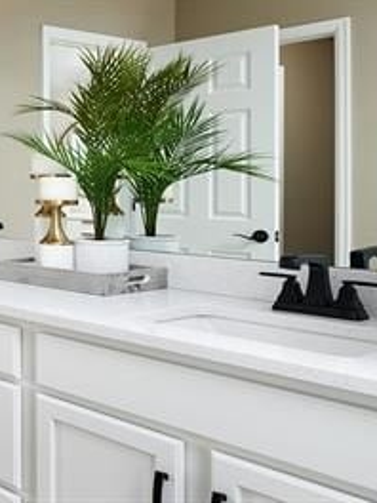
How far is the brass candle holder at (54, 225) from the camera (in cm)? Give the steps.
Edges: (54, 200), (54, 244)
True span ≈ 13.2 cm
Span in the image = 244 − 200 = 44 px
Focal length ≈ 770 px
Distance = focal length × true span / span in the image = 770 × 13.2 / 44 = 231.0 cm
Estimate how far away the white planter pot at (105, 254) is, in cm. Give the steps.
Edges: (74, 256), (129, 256)
True span ≈ 14.4 cm
Span in the image = 129 − 74 = 55 px
Distance = focal length × true span / span in the image = 770 × 14.4 / 55 = 201.6 cm
